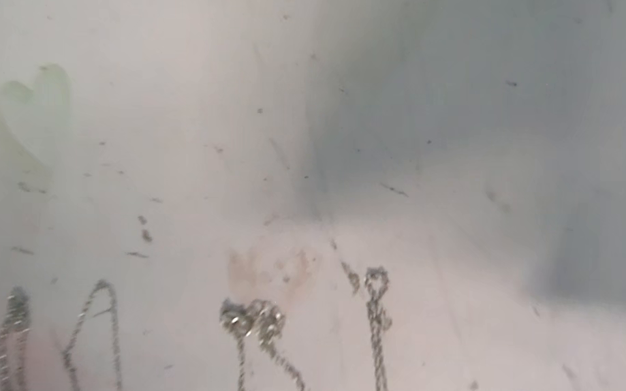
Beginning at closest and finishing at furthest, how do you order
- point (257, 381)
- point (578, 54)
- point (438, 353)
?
point (578, 54) → point (438, 353) → point (257, 381)

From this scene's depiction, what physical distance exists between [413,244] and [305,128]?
0.143ft

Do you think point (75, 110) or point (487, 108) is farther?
point (75, 110)

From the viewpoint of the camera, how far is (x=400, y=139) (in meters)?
0.125

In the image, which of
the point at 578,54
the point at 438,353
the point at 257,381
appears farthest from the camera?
the point at 257,381

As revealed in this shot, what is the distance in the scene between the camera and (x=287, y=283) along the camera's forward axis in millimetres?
143

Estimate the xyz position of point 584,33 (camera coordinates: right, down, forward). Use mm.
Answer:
(67, -37, 105)

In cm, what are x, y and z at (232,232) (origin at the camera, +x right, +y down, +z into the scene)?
(-2.5, 1.0, 14.8)

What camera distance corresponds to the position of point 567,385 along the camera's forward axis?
11.7 centimetres

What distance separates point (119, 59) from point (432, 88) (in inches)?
4.10

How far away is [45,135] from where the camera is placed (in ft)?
0.558

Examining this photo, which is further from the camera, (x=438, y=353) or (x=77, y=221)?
(x=77, y=221)

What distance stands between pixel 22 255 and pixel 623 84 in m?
0.203

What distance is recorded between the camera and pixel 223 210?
5.81 inches

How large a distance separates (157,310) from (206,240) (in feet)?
0.100

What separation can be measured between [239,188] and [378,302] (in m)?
0.053

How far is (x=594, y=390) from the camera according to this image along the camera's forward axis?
0.115 metres

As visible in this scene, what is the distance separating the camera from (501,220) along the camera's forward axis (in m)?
0.118

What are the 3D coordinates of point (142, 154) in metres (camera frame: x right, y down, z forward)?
(-0.056, -0.013, 0.156)

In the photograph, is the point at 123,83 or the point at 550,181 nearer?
the point at 550,181

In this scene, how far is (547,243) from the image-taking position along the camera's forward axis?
0.376 feet

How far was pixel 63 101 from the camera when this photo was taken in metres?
0.166

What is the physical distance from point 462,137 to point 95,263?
0.131m
